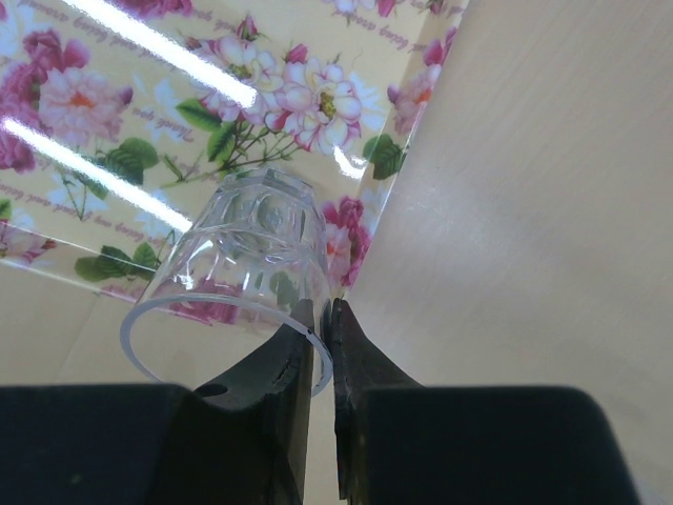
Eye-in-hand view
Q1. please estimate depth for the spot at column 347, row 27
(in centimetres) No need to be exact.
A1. 17 cm

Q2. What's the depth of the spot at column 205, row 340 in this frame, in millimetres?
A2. 208 mm

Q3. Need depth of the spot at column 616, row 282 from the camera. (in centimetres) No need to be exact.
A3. 21 cm

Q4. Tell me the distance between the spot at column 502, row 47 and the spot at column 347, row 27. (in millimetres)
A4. 66 mm

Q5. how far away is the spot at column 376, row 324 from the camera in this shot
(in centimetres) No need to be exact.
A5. 21 cm

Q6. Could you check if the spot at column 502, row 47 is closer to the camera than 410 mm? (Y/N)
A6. Y

